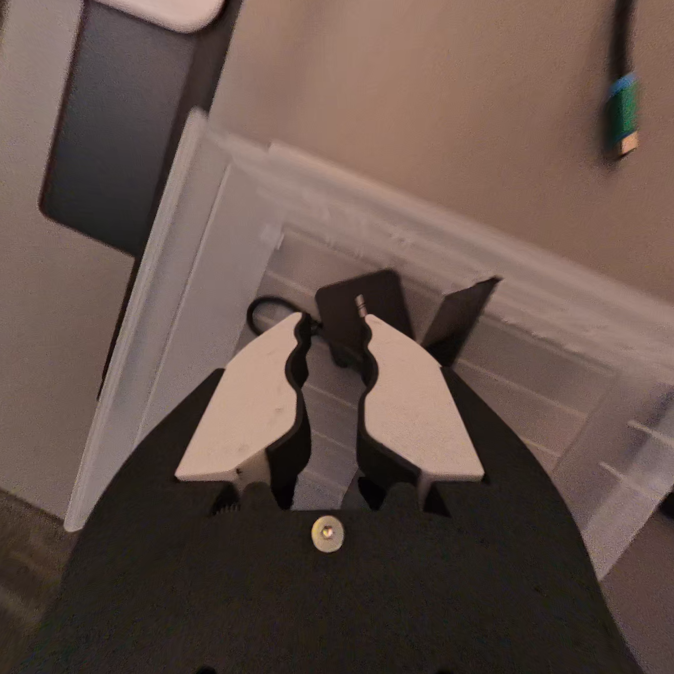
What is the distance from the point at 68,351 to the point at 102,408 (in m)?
0.174

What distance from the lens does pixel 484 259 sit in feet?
0.398

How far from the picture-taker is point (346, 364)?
211 millimetres

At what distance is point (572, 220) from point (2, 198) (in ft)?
1.459

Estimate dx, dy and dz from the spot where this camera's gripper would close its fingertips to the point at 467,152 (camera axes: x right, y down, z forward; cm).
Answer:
(8.9, -11.6, 4.9)

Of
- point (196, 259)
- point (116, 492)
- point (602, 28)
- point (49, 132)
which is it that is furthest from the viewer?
point (49, 132)

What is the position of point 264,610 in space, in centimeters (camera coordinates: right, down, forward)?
(-1.1, 4.0, 4.2)

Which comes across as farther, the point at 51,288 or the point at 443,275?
the point at 51,288

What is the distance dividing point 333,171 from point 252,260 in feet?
0.331

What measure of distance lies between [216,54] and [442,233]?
225 millimetres

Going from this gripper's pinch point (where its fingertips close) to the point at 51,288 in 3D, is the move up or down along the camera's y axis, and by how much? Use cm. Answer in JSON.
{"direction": "up", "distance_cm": 3.3}

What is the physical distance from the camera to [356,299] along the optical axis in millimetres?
197

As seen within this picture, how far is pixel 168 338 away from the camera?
15.0 centimetres

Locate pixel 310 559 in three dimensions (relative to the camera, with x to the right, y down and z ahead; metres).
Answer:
(-0.004, 0.037, 0.047)

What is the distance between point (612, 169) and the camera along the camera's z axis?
184 mm

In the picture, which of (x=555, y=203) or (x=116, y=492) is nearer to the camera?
(x=116, y=492)

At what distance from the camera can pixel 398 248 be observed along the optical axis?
17.0cm

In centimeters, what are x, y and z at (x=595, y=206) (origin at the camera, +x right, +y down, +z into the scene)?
(17.2, -8.7, 18.8)

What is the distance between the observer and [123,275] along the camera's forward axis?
0.234 metres

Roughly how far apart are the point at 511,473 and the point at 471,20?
0.268m

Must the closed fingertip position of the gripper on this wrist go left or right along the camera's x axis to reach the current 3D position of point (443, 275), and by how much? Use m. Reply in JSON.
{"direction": "right", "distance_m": 0.074}

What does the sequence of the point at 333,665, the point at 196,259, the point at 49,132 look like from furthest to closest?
the point at 49,132 > the point at 196,259 > the point at 333,665

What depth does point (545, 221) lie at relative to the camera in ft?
0.631

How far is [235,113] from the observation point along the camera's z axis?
8.15 inches

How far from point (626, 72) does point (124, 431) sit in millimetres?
351

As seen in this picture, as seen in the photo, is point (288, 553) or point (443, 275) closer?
point (288, 553)

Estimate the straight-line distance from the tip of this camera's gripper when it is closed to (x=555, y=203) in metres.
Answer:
0.175
